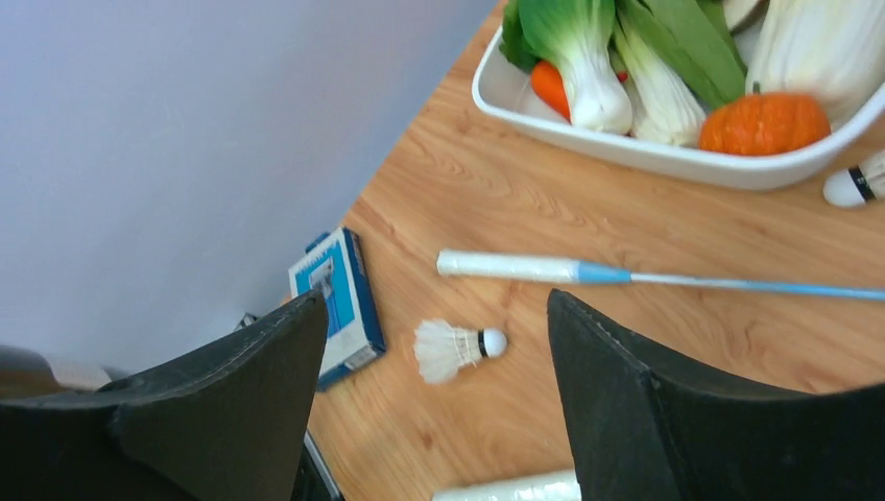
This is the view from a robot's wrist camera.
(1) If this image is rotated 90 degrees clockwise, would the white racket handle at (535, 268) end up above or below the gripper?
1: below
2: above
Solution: 1
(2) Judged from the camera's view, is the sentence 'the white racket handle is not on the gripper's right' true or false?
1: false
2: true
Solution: 1
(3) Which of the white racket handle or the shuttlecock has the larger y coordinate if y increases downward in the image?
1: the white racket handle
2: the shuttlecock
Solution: 2
